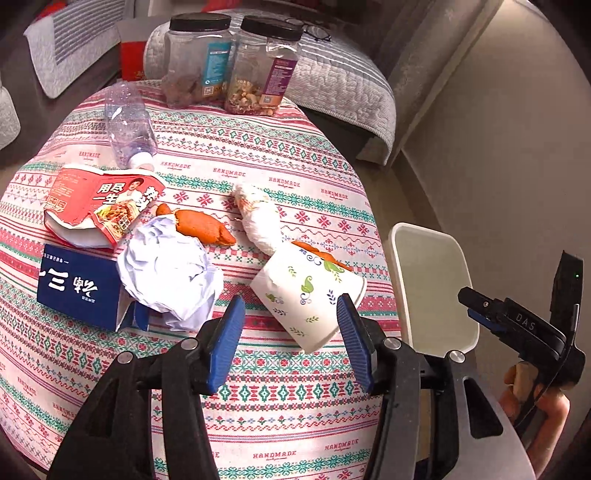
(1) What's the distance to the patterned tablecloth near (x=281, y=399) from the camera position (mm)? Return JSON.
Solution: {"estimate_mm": 175}
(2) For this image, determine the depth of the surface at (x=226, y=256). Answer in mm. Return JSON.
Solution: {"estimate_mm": 221}
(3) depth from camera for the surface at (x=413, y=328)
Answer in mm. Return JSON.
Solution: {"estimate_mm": 453}
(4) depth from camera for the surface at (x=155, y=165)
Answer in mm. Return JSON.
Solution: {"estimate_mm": 238}
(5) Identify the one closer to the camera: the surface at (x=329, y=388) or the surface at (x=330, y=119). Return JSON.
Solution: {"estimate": "surface at (x=329, y=388)"}
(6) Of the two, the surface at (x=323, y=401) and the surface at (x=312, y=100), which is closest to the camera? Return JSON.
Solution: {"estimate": "surface at (x=323, y=401)"}
